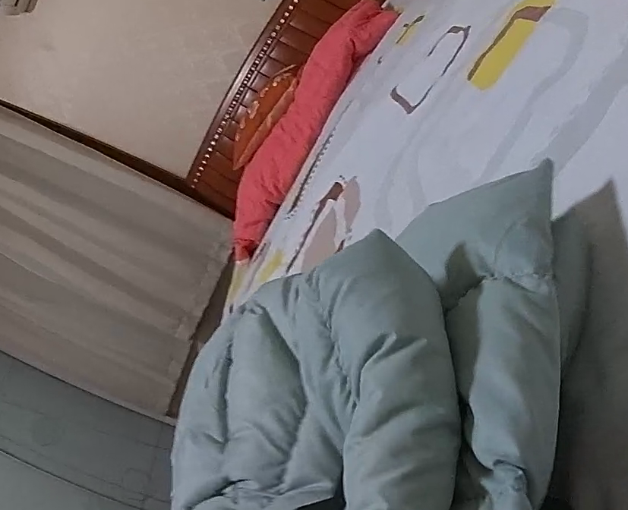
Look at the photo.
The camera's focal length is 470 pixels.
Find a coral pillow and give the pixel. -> (304, 129)
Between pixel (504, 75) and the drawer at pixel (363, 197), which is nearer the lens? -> not in view
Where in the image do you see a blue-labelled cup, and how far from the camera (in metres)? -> no blue-labelled cup visible
